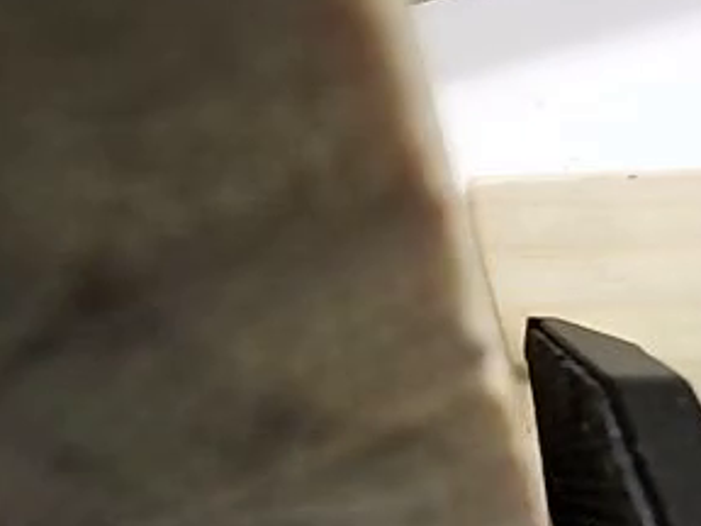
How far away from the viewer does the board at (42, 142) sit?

Around 4.1 centimetres.

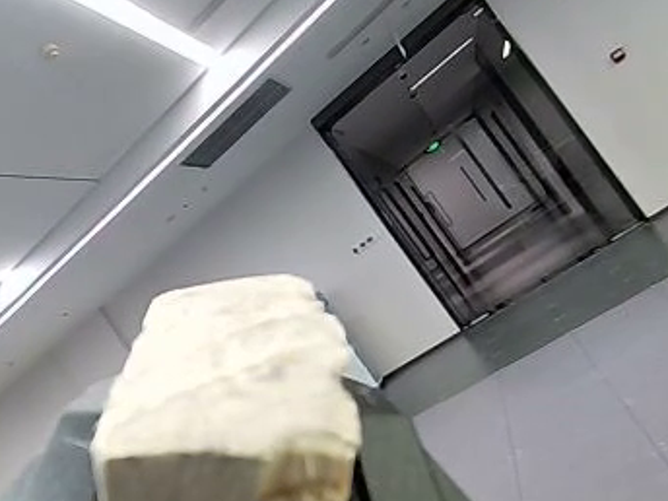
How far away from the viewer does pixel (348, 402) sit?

Around 6.5 centimetres.

